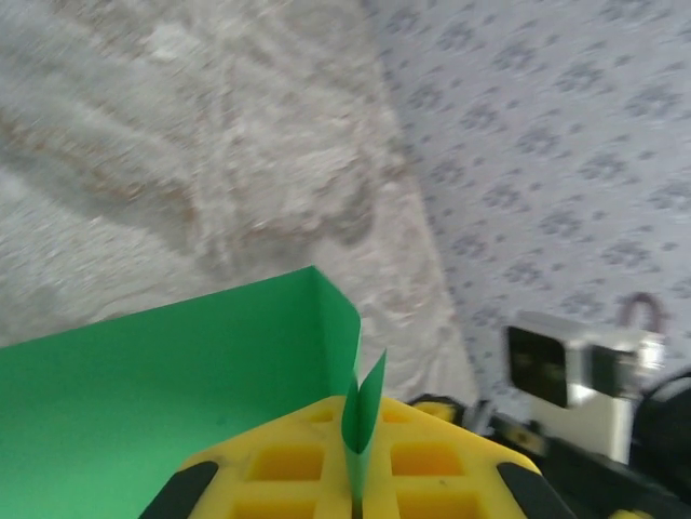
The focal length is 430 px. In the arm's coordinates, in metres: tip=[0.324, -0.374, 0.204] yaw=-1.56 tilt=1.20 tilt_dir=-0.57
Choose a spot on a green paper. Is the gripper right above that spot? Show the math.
Green paper: pixel (361, 410)
Going straight down, the gripper lands at: (27, 439)
Offset right in the image ≈ -0.011 m, after correcting for the viewing angle (in raw pixels, the point is right of the landing spot)
Offset up in the image ≈ 0.001 m
Image right, in the arm's axes = (cos(yaw), sin(yaw)) = (cos(-1.56), sin(-1.56)) = (0.011, -1.000)
Image up, in the arm's axes = (-sin(yaw), cos(yaw)) = (1.000, 0.011)
Move = offset right * image right + offset up * image up = -0.011 * (0.011, -1.000) + 0.001 * (1.000, 0.011) = (0.001, 0.011) m
Target = tip + move = (0.324, -0.374) + (0.001, 0.011) = (0.325, -0.363) m
Length of the move = sqrt(0.001^2 + 0.011^2) = 0.011 m
Lined up (within 0.02 m)? 0.011 < 0.02, so yes
